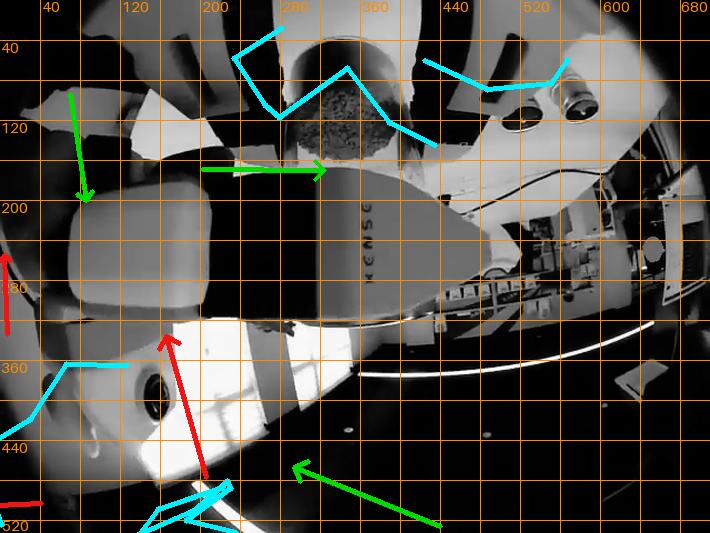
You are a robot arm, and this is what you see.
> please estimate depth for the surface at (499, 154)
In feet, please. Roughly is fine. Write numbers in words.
one foot
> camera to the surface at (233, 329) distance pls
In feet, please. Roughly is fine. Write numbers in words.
eight feet
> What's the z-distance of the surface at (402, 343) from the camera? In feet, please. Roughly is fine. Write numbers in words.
eighteen feet
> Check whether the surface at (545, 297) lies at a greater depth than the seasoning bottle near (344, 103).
yes
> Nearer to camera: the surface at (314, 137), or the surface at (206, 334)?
the surface at (314, 137)
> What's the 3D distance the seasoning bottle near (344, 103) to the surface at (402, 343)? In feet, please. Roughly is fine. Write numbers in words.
nineteen feet
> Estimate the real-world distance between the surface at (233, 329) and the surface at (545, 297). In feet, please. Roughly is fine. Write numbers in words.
nineteen feet
